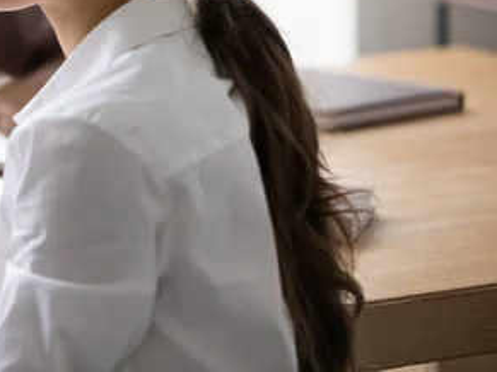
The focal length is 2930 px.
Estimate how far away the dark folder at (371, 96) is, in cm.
373.3
